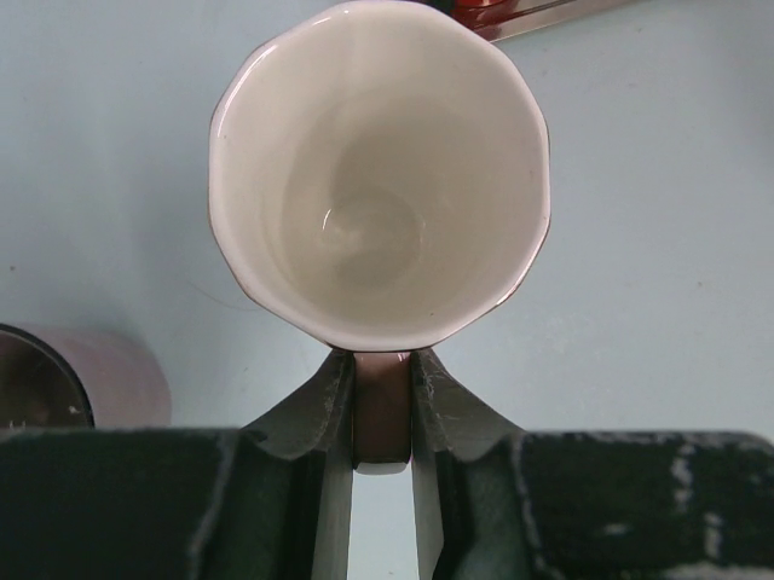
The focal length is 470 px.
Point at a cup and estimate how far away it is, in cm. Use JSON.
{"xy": [380, 210], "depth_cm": 19.3}
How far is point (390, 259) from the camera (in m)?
0.192
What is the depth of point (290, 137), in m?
0.136
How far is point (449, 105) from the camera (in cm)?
13.2
